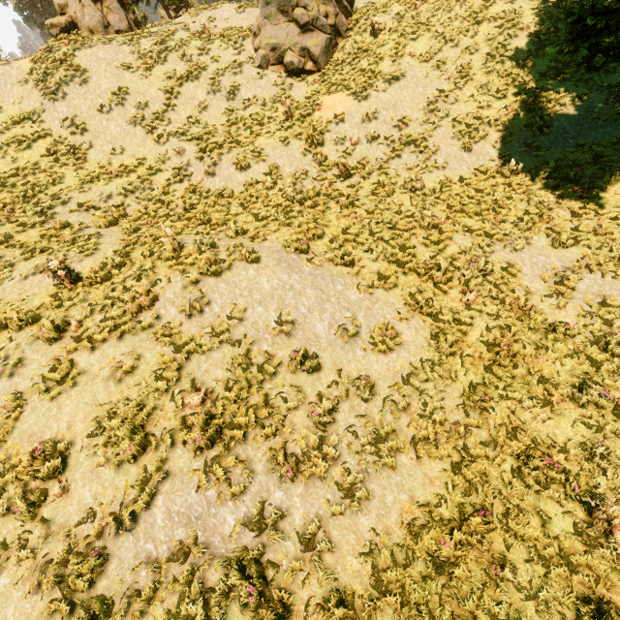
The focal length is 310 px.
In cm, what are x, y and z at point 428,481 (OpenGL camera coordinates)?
(216, -314, -565)

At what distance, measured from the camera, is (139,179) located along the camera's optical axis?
479 inches

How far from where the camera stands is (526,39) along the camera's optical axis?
12977 mm

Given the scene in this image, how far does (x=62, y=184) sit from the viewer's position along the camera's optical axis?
1187 cm

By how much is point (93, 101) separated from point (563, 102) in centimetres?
1924

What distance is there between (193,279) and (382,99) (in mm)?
11380

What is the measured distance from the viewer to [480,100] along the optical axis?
1265 centimetres

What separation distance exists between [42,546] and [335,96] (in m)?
16.2

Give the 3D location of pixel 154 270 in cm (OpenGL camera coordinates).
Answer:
(-396, 100, -789)

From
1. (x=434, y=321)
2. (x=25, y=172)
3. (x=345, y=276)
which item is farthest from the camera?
(x=25, y=172)

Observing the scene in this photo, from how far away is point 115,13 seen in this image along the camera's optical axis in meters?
16.6

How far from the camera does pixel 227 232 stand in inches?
380

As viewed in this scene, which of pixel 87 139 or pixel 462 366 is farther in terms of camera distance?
pixel 87 139

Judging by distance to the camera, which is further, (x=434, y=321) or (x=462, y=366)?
(x=434, y=321)

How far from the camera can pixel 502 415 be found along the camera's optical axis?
6.37 metres

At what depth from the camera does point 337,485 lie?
5.40 m

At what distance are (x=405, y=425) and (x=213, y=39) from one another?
1942 cm

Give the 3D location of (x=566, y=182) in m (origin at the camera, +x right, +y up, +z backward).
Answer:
(8.69, 4.32, -10.52)

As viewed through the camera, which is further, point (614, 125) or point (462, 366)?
point (614, 125)

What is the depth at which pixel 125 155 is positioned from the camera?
13.0 meters

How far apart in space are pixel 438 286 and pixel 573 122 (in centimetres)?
949

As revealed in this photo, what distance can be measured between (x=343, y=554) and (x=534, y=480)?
3.68 m

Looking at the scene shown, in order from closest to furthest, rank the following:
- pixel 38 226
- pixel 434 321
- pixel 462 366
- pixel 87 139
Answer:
pixel 462 366, pixel 434 321, pixel 38 226, pixel 87 139
